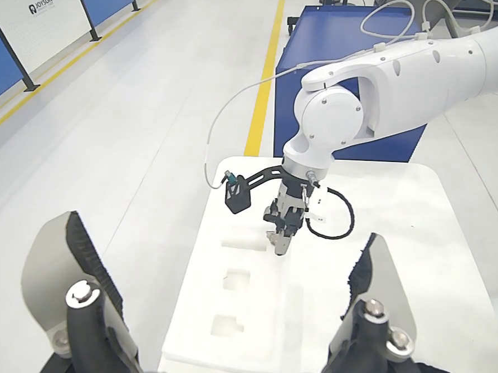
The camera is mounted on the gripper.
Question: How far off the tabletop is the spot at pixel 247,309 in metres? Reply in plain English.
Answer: It's 0.032 metres up.

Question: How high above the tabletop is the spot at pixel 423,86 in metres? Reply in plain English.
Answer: Its height is 0.353 metres.

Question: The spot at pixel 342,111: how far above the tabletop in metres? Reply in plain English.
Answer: Its height is 0.329 metres.

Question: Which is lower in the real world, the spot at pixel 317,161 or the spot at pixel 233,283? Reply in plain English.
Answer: It's the spot at pixel 233,283.

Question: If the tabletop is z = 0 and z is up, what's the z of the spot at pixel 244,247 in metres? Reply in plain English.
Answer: It's 0.028 metres up.

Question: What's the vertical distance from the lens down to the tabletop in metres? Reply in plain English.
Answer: It's 0.506 metres up.

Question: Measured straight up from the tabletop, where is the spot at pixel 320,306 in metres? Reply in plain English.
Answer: It's 0.000 metres up.

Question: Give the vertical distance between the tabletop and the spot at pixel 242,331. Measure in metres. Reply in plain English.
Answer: Its height is 0.033 metres.

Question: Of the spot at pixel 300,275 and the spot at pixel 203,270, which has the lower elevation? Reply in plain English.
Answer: It's the spot at pixel 300,275.

